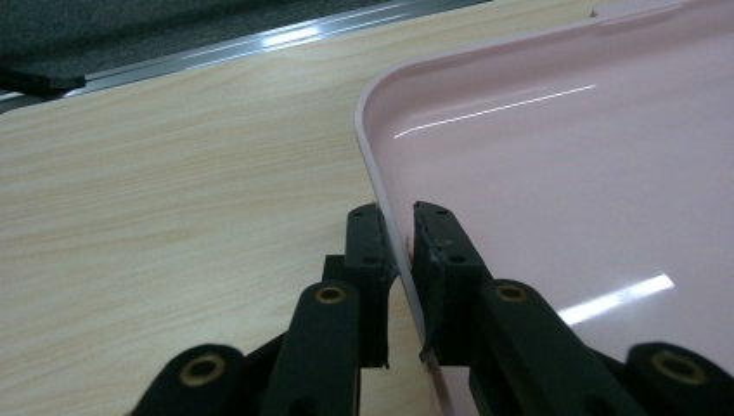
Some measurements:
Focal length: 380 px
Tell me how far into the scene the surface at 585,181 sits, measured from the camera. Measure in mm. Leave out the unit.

179

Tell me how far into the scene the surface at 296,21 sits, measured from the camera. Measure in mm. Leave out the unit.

1059

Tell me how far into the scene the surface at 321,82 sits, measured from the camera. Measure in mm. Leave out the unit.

243

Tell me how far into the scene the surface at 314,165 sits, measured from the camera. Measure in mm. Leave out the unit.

223

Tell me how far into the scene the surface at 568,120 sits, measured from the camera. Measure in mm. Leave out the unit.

187

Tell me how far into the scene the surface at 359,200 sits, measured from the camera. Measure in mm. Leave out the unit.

215

